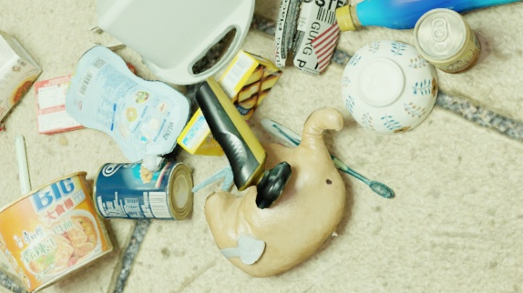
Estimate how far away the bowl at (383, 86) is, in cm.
97.5
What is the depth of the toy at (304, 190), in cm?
99.9
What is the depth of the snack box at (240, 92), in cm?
103.6
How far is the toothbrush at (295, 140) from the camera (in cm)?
101.8
